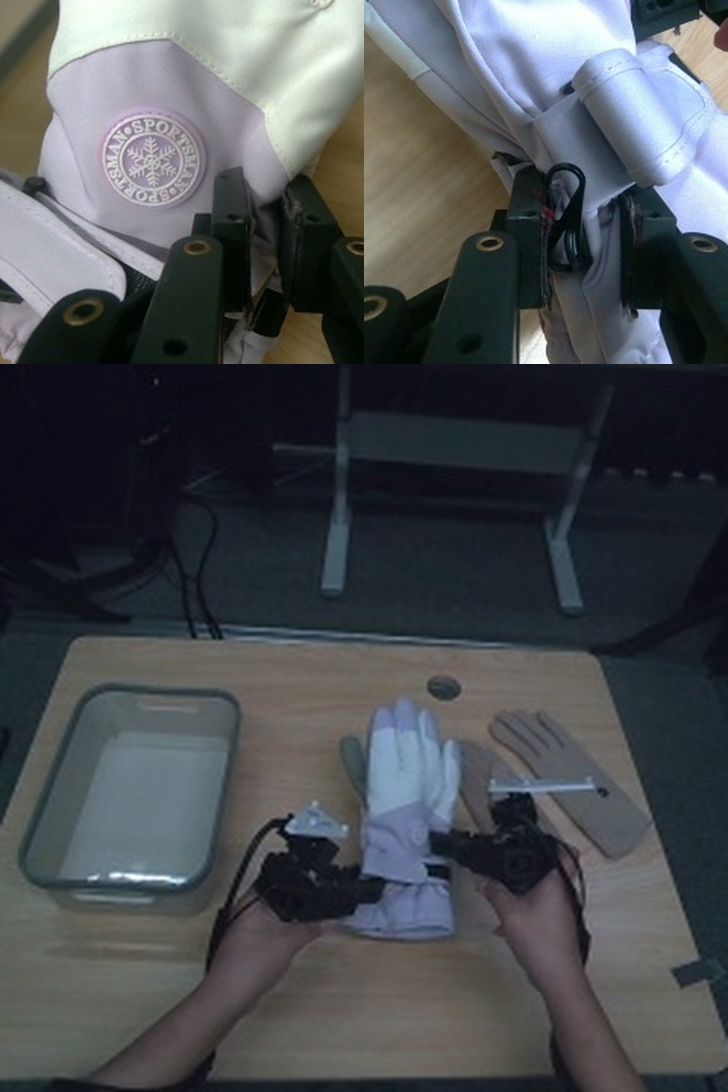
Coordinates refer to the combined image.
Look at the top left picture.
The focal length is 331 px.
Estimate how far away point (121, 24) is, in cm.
7.7
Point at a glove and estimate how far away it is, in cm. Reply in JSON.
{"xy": [209, 46], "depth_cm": 8.1}
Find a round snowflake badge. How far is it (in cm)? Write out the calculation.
Pixel: (152, 161)
Edge pixels: (102, 160), (200, 160)
Apparent size = 200 - 102 = 98 px
Physical size: about 2.7 cm
Depth = focal length * physical size / apparent size = 331 * 2.7 / 98 = 9.1 cm
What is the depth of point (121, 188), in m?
0.09
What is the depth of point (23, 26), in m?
0.24
